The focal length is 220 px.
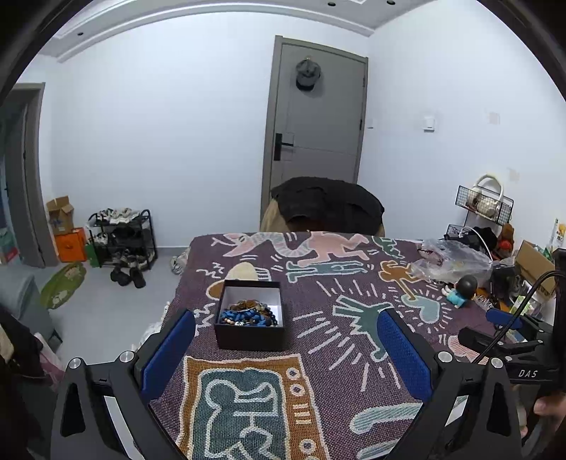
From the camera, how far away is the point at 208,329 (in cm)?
34.4

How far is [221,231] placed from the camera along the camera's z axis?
6.308 ft

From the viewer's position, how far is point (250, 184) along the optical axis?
178.7cm

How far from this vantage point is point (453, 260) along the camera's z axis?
1.624ft

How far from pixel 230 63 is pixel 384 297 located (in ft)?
6.277

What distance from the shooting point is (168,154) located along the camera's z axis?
59.30 inches

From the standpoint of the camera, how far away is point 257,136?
1612 mm

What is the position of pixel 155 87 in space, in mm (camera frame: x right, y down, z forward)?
(-1070, -1315, 1206)

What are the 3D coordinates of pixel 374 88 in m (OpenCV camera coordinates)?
(0.789, -1.390, 1.428)

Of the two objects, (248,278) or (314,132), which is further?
(314,132)

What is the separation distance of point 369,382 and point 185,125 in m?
1.910

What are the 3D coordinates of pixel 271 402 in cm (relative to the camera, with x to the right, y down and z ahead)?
(-1.7, 20.8, 23.6)

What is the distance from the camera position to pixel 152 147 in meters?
1.442

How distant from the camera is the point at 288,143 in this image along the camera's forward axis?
5.504 ft

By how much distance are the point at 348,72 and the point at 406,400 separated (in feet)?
7.248

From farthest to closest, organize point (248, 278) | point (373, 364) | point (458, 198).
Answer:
1. point (458, 198)
2. point (248, 278)
3. point (373, 364)

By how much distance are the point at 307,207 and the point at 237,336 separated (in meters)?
0.627

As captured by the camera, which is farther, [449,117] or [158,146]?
[158,146]

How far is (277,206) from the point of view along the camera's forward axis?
854 millimetres

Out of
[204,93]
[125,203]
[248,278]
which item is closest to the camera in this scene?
[248,278]

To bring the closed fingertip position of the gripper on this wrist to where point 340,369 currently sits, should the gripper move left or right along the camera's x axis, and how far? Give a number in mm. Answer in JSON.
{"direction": "right", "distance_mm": 87}

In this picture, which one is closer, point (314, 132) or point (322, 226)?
point (322, 226)

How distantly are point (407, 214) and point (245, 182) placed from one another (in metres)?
1.295

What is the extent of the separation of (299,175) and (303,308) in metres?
1.589

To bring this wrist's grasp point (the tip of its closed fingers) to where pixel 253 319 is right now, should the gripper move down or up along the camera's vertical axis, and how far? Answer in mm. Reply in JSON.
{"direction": "down", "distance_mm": 82}

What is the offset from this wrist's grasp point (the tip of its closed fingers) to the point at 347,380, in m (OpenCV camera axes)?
(0.094, 0.167, 0.143)

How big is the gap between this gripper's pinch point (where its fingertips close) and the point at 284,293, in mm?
338
